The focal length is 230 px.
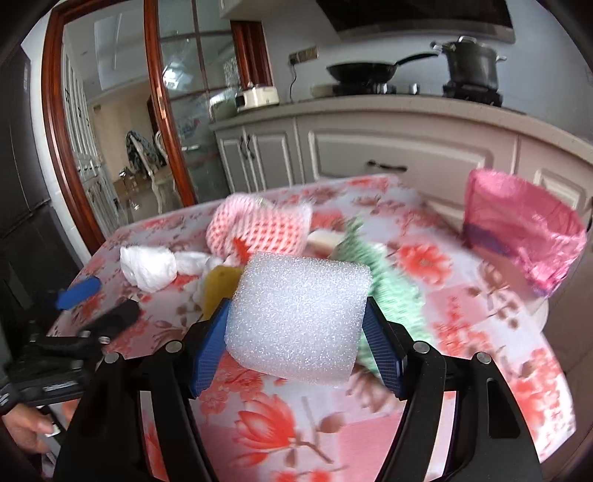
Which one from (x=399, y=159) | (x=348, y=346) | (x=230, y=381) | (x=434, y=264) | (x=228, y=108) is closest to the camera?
(x=348, y=346)

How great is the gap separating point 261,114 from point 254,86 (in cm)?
54.9

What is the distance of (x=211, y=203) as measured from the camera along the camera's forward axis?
1.746ft

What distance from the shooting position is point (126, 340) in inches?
8.26

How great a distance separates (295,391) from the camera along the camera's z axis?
6.20 inches

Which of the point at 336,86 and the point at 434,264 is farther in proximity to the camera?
the point at 336,86

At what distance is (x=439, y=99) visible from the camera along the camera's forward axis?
0.378m

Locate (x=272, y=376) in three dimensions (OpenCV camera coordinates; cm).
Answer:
(-2.2, 11.3, 17.1)

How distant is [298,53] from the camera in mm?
1141

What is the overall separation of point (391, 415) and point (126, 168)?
20.475 ft

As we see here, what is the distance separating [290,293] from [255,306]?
20 millimetres

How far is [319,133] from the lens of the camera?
2.444 ft

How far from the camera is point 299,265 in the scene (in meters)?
0.126

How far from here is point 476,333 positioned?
158 mm

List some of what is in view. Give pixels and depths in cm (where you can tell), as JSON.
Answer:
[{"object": "white foam block", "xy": [297, 316], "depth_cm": 10.9}, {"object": "pink bag", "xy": [519, 230]}]

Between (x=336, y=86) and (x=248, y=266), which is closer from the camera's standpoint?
(x=248, y=266)

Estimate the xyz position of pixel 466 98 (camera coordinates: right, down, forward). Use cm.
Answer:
(53.2, -46.1, 45.9)

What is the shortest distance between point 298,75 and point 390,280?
1.617 m
